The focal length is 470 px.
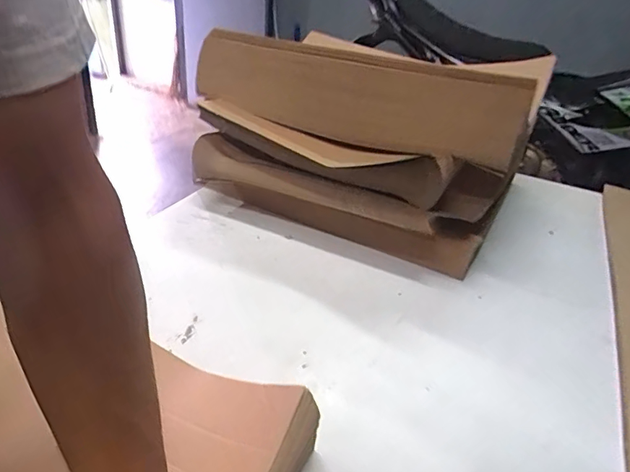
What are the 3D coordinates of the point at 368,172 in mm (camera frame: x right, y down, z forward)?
(76, -93, 683)

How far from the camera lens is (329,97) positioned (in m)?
0.720

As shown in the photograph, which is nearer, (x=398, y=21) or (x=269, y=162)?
(x=269, y=162)

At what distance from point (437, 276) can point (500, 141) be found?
0.712 ft

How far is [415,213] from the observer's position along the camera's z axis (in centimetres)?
65.2

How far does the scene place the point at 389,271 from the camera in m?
0.726

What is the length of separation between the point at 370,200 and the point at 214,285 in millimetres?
256

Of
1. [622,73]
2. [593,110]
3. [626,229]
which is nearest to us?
[626,229]

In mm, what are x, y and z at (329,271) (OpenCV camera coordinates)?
(22, 54, 727)

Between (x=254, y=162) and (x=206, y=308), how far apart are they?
254mm

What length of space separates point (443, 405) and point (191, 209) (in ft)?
1.714

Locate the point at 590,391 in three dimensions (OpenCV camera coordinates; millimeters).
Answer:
(310, 176, 552)

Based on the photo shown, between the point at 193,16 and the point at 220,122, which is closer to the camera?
the point at 220,122

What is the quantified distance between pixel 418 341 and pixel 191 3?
2.520 metres

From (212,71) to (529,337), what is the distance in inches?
25.07

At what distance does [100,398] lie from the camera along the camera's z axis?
255 mm

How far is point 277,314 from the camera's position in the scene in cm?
64.2

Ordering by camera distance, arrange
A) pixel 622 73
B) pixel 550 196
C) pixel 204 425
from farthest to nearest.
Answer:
1. pixel 622 73
2. pixel 550 196
3. pixel 204 425

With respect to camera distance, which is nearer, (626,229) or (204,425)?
(204,425)

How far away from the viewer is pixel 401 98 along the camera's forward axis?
0.657 meters

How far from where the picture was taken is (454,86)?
23.88 inches

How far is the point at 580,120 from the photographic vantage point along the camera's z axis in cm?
165.4

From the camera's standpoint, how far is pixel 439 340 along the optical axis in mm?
620
